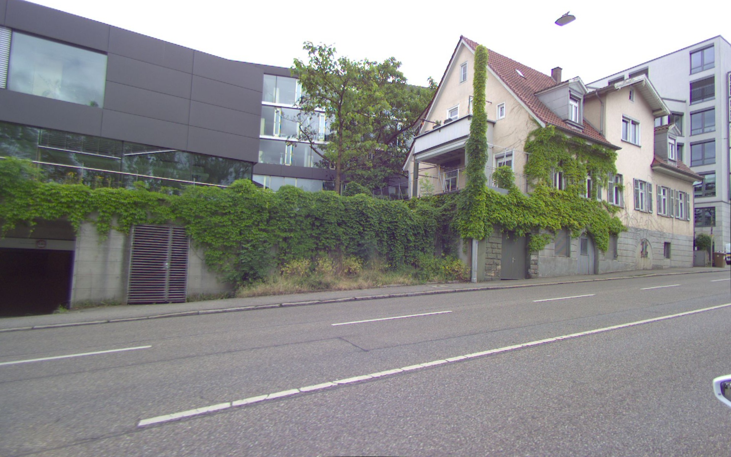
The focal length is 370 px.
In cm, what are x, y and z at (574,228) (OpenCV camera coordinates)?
(1053, -14, 1914)

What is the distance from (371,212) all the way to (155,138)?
926cm

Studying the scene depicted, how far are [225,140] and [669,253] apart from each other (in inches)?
1098

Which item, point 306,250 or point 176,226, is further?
point 306,250

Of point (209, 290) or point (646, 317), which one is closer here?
point (646, 317)

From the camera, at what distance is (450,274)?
14985mm

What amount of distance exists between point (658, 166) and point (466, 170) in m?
16.9

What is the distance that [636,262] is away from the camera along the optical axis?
22514mm

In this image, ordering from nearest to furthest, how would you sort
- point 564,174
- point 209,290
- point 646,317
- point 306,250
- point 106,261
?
point 646,317
point 106,261
point 209,290
point 306,250
point 564,174

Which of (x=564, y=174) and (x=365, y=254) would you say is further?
(x=564, y=174)

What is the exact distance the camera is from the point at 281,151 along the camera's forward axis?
3655cm

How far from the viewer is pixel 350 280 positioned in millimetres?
12441

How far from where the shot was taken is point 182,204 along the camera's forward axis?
11062mm

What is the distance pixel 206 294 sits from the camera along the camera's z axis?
37.9ft

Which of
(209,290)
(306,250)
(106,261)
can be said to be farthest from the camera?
(306,250)

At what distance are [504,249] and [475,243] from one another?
2194 millimetres

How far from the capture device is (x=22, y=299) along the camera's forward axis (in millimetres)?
14942

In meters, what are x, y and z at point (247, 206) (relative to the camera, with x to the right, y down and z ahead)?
(-3.83, -0.76, 11.90)

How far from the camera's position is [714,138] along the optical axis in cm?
4016

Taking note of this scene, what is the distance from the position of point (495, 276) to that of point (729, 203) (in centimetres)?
4311

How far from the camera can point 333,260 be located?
13686 mm

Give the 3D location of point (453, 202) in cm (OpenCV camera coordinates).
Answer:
(347, -115, 1524)

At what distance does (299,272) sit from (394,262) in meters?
4.06
